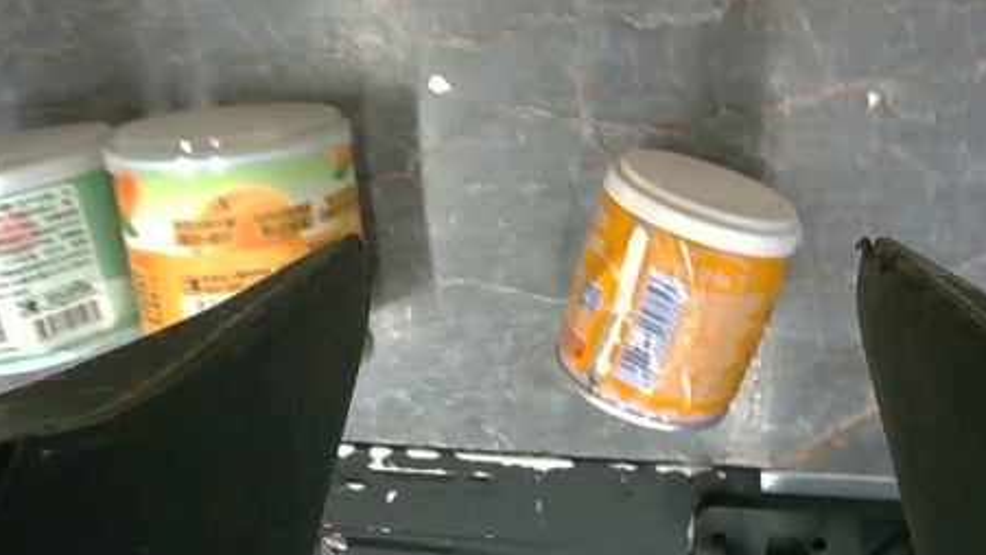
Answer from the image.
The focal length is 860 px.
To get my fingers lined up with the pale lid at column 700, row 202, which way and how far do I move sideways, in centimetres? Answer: right by 2.6 cm
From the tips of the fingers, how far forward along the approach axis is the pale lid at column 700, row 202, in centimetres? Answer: about 7.5 cm
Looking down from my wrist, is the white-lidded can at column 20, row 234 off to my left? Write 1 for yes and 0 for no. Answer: 1
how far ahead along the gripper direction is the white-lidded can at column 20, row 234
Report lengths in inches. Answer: about 2.9 in
